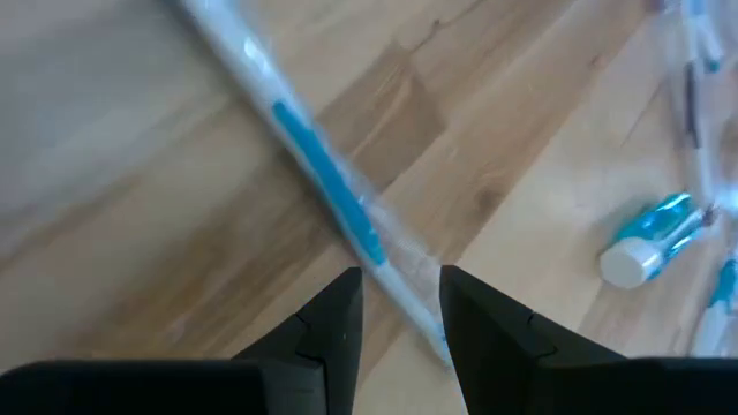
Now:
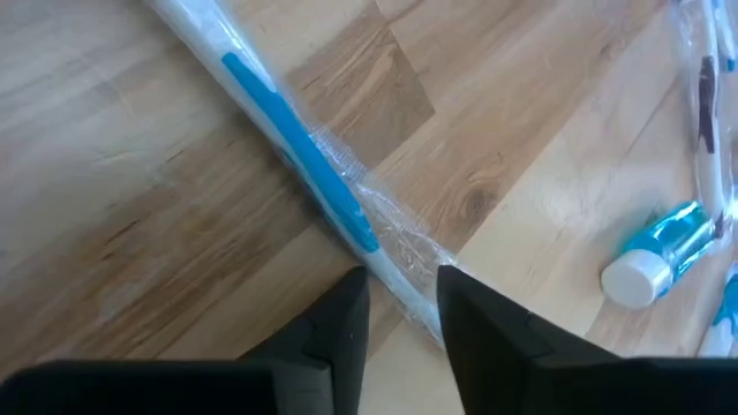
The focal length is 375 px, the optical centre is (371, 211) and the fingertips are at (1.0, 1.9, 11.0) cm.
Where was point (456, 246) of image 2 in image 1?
[467, 238]
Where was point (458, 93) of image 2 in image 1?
[466, 109]
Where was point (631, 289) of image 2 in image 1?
[624, 273]
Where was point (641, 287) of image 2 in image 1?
[634, 270]
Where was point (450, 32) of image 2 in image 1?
[458, 58]
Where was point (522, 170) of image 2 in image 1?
[524, 170]
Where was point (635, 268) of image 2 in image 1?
[629, 253]
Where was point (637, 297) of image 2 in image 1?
[630, 280]
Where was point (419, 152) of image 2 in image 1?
[436, 160]
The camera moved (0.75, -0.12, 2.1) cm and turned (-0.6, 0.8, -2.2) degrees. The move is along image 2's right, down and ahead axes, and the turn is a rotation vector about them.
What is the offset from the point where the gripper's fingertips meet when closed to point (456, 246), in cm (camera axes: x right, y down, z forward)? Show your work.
Same point in image 1: (467, 238)
Lens distortion: small
Without the rotation = (467, 238) rotated by (0.6, -0.8, 2.2) degrees = (460, 238)
Parallax in y = 238 - 246 = -8 px, too small to triangulate
Depth by eye ≈ 11.4 cm
Right of the camera = (x - centre x) · depth / focal length = (456 - 371) · 11.4 / 375 = 2.6 cm
Down from the camera = (y - centre y) · depth / focal length = (246 - 211) · 11.4 / 375 = 1.1 cm
From the fingertips = (right, down, depth) - fingertips = (2.6, 1.1, 11.4) - (1.0, 1.9, 11.0) = (1.6, -0.8, 0.4) cm
Between the fingers? maybe
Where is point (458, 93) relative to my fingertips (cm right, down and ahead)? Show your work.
Same point in image 1: (466, 109)
Lens distortion: small
Without the rotation = (466, 109) rotated by (0.6, -0.8, 2.2) degrees = (465, 109)
Parallax in y = 109 - 93 = 16 px
Pixels from centre = 109 - 211 = -102 px
Depth = (focal length · move down - pixels from centre · move ahead) / parallax = (375 · (-0.12) - (-102) · 2.1) / 16 = (-45 - (-214.2)) / 16 = 169.2 / 16 = 10.6 cm
Right of the camera = (x - centre x) · depth / focal length = (458 - 371) · 10.6 / 375 = 2.5 cm
Down from the camera = (y - centre y) · depth / focal length = (93 - 211) · 10.6 / 375 = -3.3 cm
From the fingertips = (right, down, depth) - fingertips = (2.5, -3.3, 10.6) - (1.0, 1.9, 11.0) = (1.5, -5.2, -0.4) cm
Between the fingers? no
